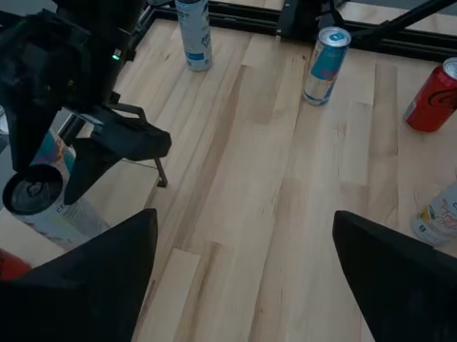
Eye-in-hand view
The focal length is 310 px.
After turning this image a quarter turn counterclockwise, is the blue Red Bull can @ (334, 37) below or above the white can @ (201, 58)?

Above

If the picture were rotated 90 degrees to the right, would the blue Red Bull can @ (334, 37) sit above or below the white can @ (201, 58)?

Below

